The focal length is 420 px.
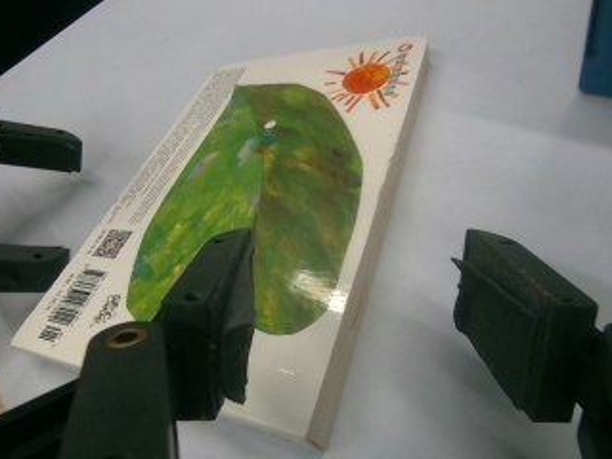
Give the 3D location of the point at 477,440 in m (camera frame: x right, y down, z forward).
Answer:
(0.043, 0.053, 0.103)

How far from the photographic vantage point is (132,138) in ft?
0.86

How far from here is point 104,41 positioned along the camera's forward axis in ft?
1.28

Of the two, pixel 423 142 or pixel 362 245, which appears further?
pixel 423 142

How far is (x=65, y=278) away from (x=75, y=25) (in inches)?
15.53

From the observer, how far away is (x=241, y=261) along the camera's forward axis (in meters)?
0.09

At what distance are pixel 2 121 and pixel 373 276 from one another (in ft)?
0.70

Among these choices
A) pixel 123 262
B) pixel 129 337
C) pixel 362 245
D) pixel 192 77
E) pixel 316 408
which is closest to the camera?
pixel 129 337

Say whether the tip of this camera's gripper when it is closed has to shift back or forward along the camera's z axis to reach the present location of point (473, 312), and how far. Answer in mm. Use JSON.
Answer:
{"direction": "back", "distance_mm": 26}

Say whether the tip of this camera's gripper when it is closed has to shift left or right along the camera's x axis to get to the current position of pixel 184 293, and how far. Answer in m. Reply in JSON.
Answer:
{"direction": "left", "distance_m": 0.032}

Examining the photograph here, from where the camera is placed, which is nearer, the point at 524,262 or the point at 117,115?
the point at 524,262

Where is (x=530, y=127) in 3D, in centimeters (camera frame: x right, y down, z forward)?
(8.5, -3.9, 15.4)

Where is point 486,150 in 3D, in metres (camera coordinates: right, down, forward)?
(0.069, -0.030, 0.155)

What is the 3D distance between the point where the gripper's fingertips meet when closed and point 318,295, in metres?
0.03

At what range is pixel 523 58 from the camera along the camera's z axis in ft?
0.58

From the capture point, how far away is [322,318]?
12.6cm

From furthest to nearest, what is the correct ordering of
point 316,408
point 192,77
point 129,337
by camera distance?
point 192,77 > point 316,408 > point 129,337

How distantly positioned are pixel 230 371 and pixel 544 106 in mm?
154

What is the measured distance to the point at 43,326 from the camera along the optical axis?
162 millimetres

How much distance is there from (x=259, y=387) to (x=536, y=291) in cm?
8.2

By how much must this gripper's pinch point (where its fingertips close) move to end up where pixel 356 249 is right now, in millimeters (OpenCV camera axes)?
(5, 0, 25)

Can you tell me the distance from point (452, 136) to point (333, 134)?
48 millimetres

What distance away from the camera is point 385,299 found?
0.442 ft

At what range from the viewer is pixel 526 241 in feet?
0.42

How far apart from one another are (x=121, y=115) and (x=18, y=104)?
0.502 ft

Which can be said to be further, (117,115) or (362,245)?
(117,115)

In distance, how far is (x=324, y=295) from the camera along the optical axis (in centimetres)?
13.1
